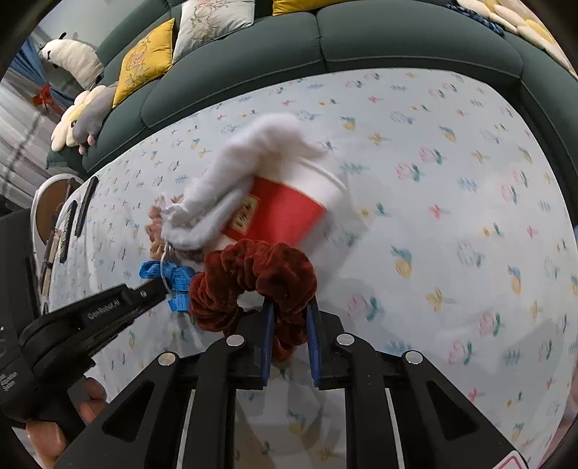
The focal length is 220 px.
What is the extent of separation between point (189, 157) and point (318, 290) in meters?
0.229

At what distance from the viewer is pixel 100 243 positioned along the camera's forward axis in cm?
27.5

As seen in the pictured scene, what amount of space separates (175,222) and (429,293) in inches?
7.39

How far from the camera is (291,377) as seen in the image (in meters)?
0.135

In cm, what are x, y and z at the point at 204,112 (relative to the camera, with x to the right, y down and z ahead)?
(-13.2, -19.9, 28.2)

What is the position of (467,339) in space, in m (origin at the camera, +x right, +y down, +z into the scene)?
(0.118, 0.064, 0.104)

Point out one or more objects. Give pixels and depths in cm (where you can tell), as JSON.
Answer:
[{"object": "dark green sofa", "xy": [397, 43]}, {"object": "white cloth", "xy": [238, 177], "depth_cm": 13.5}, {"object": "red paper cup", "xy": [285, 213], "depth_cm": 13.7}, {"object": "blue strap", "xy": [169, 274], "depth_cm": 17.3}, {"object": "dark red scrunchie", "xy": [249, 278], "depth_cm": 11.5}]

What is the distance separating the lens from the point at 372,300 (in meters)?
0.136

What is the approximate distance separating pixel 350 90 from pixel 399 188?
0.458 feet

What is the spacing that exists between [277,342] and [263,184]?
3.82 inches

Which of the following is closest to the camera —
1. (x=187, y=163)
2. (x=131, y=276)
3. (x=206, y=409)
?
(x=206, y=409)

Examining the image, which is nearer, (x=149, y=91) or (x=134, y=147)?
(x=134, y=147)

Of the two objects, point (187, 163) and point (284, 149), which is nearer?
point (284, 149)

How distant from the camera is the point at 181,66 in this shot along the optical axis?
60.0 cm

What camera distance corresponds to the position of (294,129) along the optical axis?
118 mm

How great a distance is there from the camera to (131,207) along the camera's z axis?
0.265m

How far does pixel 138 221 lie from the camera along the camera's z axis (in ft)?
0.809

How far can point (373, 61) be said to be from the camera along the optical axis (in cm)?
42.3
